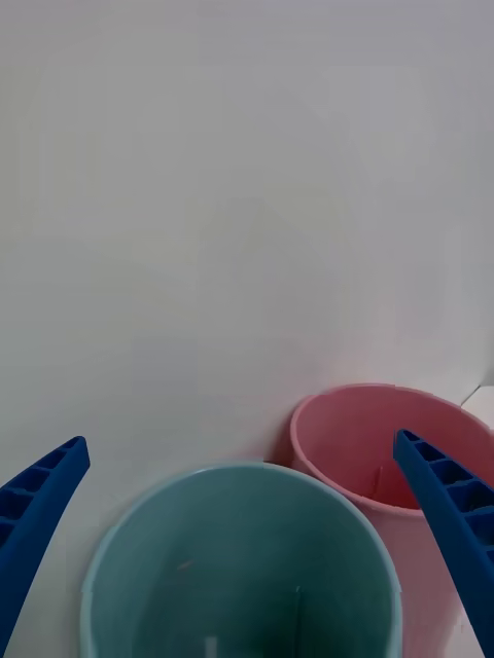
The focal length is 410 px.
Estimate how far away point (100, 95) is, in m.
0.18
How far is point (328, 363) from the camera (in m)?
0.38
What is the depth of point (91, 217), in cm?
19.4
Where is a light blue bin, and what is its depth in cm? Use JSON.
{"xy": [238, 560], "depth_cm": 30.4}
